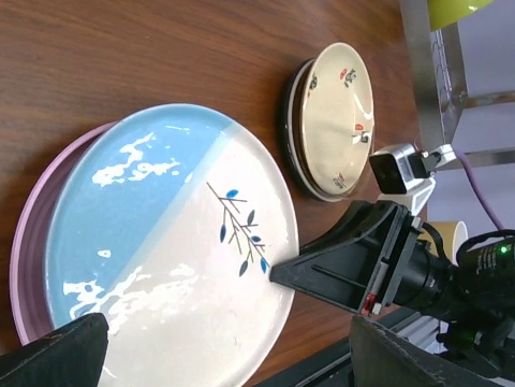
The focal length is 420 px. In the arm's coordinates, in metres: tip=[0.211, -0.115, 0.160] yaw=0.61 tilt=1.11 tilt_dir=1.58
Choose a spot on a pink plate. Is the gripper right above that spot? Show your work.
Pink plate: at (27, 287)
Where the gripper would land: (76, 294)
Offset right in the image ≈ -0.018 m
Offset up in the image ≈ 0.004 m
Image right, in the arm's axes = (cos(yaw), sin(yaw)) = (cos(0.61), sin(0.61)) = (0.820, 0.573)
Image up, in the arm's axes = (-sin(yaw), cos(yaw)) = (-0.573, 0.820)
Move = offset right × image right + offset up × image up = -0.018 × (0.820, 0.573) + 0.004 × (-0.573, 0.820) = (-0.017, -0.007) m
Goal = tip + move = (0.211, -0.115) + (-0.017, -0.007) = (0.194, -0.122) m
Distance to move = √((-0.017)² + (-0.007)²) = 0.018 m
Lined up (within 0.02 m)? 0.018 < 0.02, so yes
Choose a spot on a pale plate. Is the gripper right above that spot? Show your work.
Pale plate: at (173, 223)
Where the gripper would land: (76, 294)
Offset right in the image ≈ 0.067 m
Offset up in the image ≈ 0.041 m
Image right, in the arm's axes = (cos(yaw), sin(yaw)) = (cos(0.61), sin(0.61)) = (0.820, 0.573)
Image up, in the arm's axes = (-sin(yaw), cos(yaw)) = (-0.573, 0.820)
Move = offset right × image right + offset up × image up = 0.067 × (0.820, 0.573) + 0.041 × (-0.573, 0.820) = (0.031, 0.072) m
Goal = tip + move = (0.211, -0.115) + (0.031, 0.072) = (0.242, -0.043) m
Distance to move = √(0.031² + 0.072²) = 0.078 m
Lined up (within 0.02 m)? 0.078 ≥ 0.02, so no
